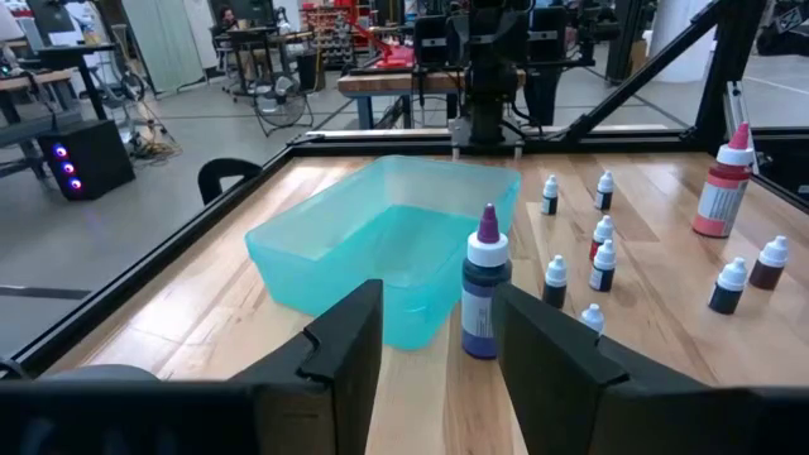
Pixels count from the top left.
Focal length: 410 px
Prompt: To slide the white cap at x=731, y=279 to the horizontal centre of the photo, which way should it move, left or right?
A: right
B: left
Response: B

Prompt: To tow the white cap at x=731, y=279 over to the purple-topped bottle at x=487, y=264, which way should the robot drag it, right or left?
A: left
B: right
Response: A

